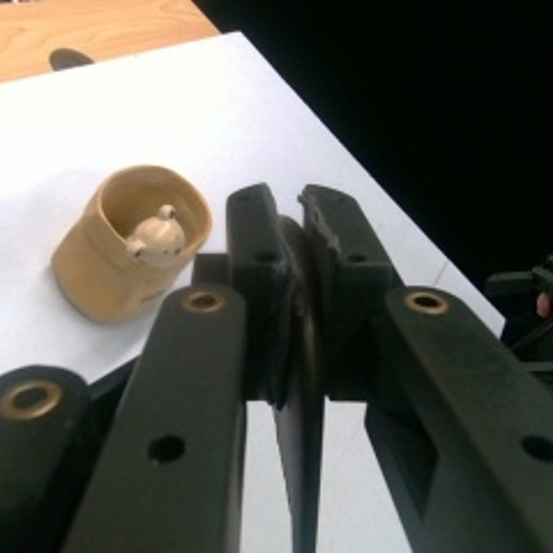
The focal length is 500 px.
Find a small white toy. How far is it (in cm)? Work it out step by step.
Pixel: (157, 240)
Edge pixels: (139, 260), (176, 222)
Span in pixels = √((176 − 139)² + (260 − 222)²) = 53 px
True span ≈ 2.8 cm
Depth = focal length × true span ÷ span in pixels = 500 × 2.8 ÷ 53 = 26.4 cm
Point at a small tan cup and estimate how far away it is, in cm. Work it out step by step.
Pixel: (111, 284)
Edge pixels: (85, 311), (177, 176)
Span in pixels = √((177 − 85)² + (311 − 176)²) = 163 px
True span ≈ 10.4 cm
Depth = focal length × true span ÷ span in pixels = 500 × 10.4 ÷ 163 = 31.9 cm
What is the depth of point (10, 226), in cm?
32.9
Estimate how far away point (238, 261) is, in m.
0.090
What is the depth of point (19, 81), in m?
0.394
